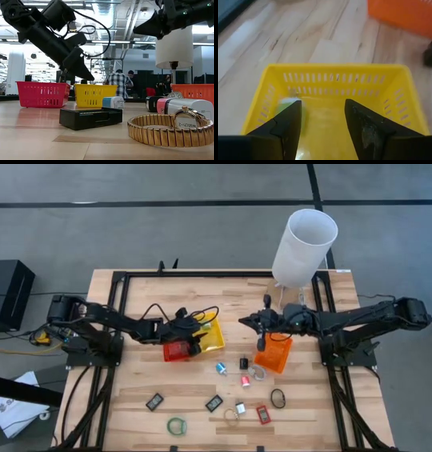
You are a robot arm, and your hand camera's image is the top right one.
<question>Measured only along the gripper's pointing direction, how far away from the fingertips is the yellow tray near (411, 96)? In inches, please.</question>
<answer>0.8 in</answer>
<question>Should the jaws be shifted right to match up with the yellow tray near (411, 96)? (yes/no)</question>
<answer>yes</answer>
